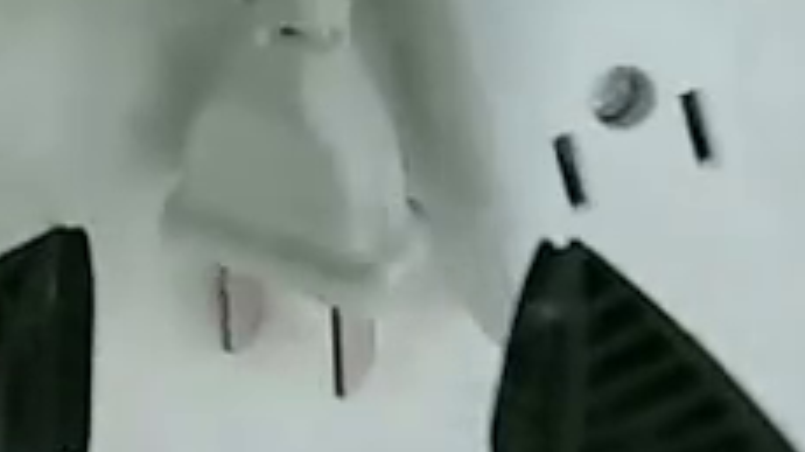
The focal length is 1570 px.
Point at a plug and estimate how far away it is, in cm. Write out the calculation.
Pixel: (292, 201)
Endpoints: (182, 160), (390, 112)
Size in the image = √((390 − 182)² + (160 − 112)²) = 213 px
True size ≈ 2.2 cm
Depth = focal length × true size / size in the image = 1570 × 2.2 / 213 = 16.2 cm
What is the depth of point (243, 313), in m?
0.165
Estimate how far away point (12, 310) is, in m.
0.124
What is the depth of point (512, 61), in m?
0.145
